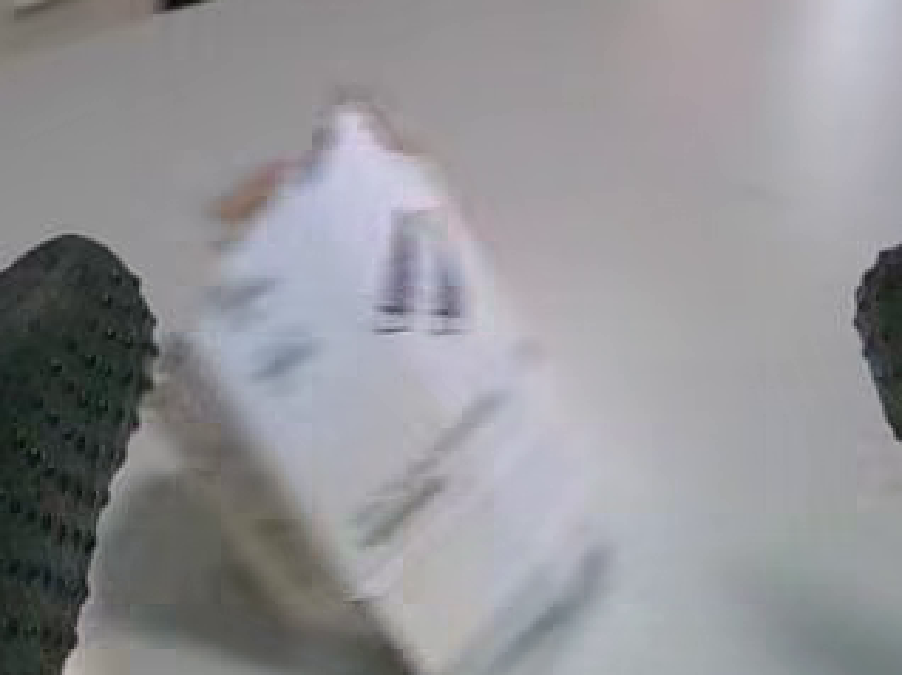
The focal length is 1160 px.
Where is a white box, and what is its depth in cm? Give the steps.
Position in the image: (355, 409)
Endpoints: (252, 216), (502, 651)
Apparent span = √((502 - 252)² + (651 - 216)²) = 502 px
Real span ≈ 10.6 cm
Depth = focal length × real span / apparent span = 1160 × 10.6 / 502 = 24.5 cm
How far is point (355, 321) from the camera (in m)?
0.254
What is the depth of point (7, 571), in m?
0.072
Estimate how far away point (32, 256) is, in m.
0.094
